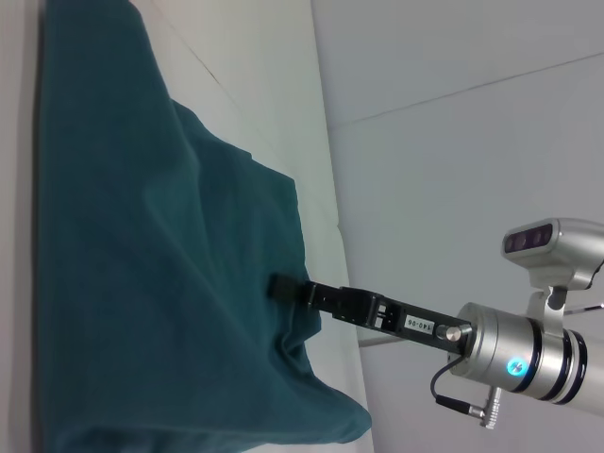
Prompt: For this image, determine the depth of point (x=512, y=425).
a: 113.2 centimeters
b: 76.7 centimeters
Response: b

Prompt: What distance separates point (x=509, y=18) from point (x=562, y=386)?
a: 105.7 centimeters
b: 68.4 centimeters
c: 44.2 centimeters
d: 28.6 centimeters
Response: b

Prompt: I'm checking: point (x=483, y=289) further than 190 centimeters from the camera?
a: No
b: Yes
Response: a

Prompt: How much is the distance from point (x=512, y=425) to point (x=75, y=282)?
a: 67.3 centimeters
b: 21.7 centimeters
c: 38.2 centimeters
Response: a

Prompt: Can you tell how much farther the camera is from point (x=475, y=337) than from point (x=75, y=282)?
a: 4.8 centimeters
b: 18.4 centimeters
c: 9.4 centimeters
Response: b

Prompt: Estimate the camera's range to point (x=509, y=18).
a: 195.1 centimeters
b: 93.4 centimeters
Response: b

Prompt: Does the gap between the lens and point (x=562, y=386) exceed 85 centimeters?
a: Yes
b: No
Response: b

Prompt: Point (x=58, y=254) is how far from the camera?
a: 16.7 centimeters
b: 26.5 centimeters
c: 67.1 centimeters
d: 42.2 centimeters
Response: b

